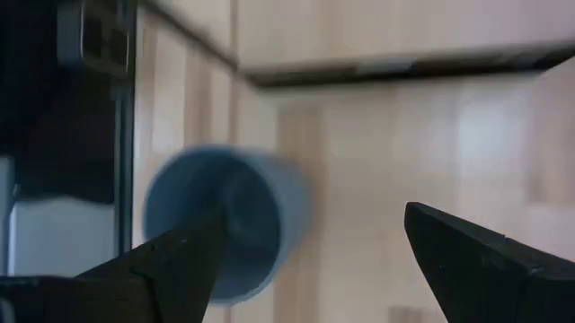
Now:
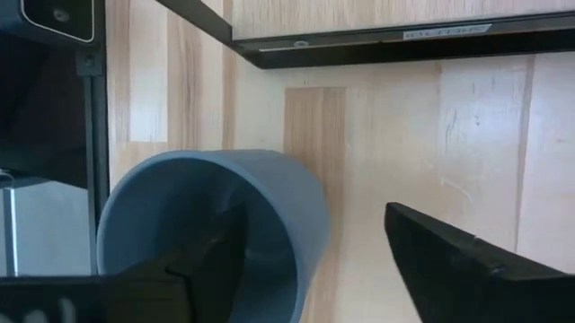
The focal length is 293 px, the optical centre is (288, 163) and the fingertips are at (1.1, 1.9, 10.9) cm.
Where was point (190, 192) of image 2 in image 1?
[205, 183]
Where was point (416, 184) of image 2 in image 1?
[379, 177]
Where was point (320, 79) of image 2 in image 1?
[303, 102]
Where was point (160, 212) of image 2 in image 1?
[184, 197]
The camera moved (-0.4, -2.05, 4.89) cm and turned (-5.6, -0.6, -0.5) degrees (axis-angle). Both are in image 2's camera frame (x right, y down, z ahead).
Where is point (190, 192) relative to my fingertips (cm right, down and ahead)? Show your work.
Same point in image 1: (205, 183)
Lens distortion: small
Corrected for the turn = (205, 183) rotated by (5.6, 0.6, 0.5) degrees = (208, 154)
Disparity in y = 154 − 192 = -38 px
Pixels from centre = 154 − 163 = -9 px
Depth = (focal length × move down − pixels from centre × move ahead) ÷ disparity = (293 × (-2.05) − (-9) × 4.89) ÷ (-38) = (-600.65 − (-44.01)) ÷ (-38) = -556.64 ÷ (-38) = 14.6 cm
Right of the camera = (x − centre x) × depth ÷ focal length = (190 − 288) × 14.6 ÷ 293 = -4.9 cm
Down from the camera = (y − centre y) × depth ÷ focal length = (192 − 163) × 14.6 ÷ 293 = 1.4 cm
From the fingertips = (right, down, depth) − fingertips = (-4.9, 1.4, 14.6) − (1.1, 1.9, 10.9) = (-6.0, -0.5, 3.7) cm
Would closing now pinch that exact spot? no
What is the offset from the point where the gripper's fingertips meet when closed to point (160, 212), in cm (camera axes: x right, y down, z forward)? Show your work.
Same point in image 1: (184, 197)
Lens distortion: small
Corrected for the turn = (184, 197) rotated by (5.6, 0.6, 0.5) degrees = (188, 167)
Disparity in y = 167 − 212 = -45 px
Pixels from centre = 167 − 163 = 4 px
Depth = (focal length × move down − pixels from centre × move ahead) ÷ disparity = (293 × (-2.05) − 4 × 4.89) ÷ (-45) = (-600.65 − 19.56) ÷ (-45) = -620.21 ÷ (-45) = 13.8 cm
Right of the camera = (x − centre x) × depth ÷ focal length = (160 − 288) × 13.8 ÷ 293 = -6.0 cm
Down from the camera = (y − centre y) × depth ÷ focal length = (212 − 163) × 13.8 ÷ 293 = 2.3 cm
From the fingertips = (right, down, depth) − fingertips = (-6.0, 2.3, 13.8) − (1.1, 1.9, 10.9) = (-7.1, 0.4, 2.9) cm
Would closing now pinch that exact spot? no
